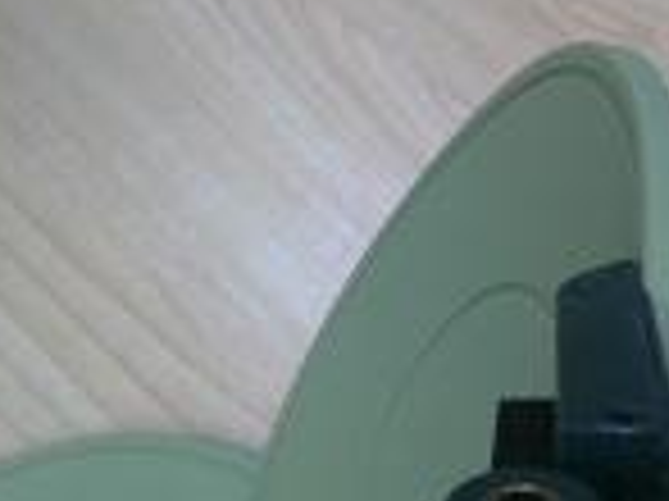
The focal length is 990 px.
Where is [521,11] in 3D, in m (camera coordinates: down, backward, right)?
(-0.071, -0.291, 0.055)

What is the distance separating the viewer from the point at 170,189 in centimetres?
29.4

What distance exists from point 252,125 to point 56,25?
0.081 m

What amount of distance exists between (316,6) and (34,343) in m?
0.126

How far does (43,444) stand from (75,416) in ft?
0.050

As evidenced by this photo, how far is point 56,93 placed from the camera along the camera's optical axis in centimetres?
32.4

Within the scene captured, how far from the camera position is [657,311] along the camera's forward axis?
0.343ft

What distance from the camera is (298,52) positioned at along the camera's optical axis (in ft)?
1.006

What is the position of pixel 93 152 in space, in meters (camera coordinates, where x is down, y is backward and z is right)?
(-0.028, -0.309, -0.066)

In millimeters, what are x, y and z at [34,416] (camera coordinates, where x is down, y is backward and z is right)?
(42, -271, -72)

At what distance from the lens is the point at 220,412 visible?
0.840ft

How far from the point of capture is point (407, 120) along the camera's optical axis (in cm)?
28.3

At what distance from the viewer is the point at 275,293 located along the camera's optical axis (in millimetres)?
268

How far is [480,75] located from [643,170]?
0.512ft

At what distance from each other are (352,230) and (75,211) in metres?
0.080

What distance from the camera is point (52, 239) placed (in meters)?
0.297

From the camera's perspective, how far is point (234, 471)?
0.235m

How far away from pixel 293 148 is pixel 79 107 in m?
0.070
